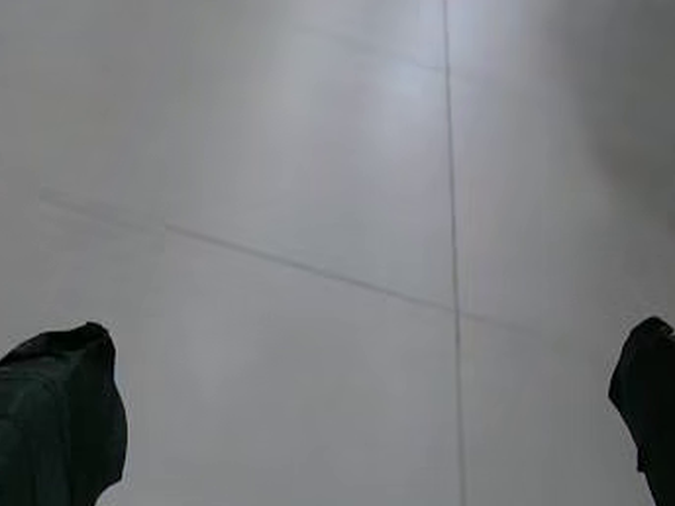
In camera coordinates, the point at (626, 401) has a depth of 0.108 m.
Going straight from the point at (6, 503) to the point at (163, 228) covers 0.861 m.
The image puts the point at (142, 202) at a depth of 0.930 m.
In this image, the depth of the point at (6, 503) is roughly 0.067 m.
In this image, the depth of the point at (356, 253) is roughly 0.974 m.
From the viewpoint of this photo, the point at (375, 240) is 1.006 m away.
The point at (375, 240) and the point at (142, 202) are 0.288 m apart.
